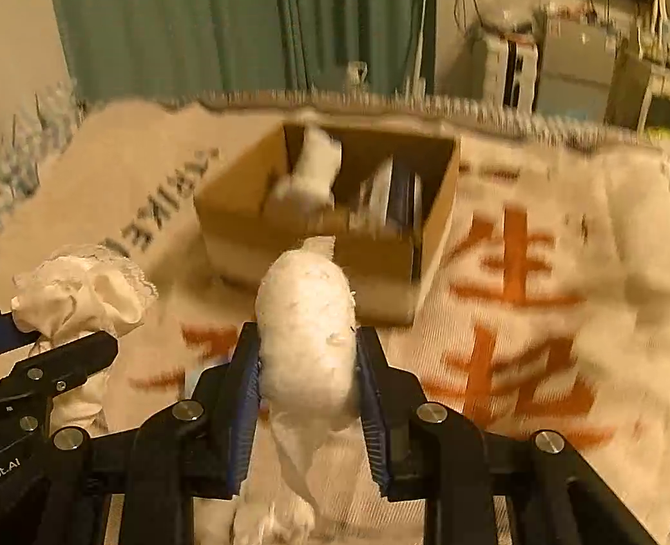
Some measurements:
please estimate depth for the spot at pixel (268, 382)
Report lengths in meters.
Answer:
0.113 meters
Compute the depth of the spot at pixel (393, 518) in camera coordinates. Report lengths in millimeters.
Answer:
233 millimeters
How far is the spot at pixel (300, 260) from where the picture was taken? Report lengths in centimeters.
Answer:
13.2 centimeters
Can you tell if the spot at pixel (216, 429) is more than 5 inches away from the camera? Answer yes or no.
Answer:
no
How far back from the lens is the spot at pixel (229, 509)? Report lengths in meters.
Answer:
0.244 meters
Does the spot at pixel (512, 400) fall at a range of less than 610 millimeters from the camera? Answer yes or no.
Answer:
yes
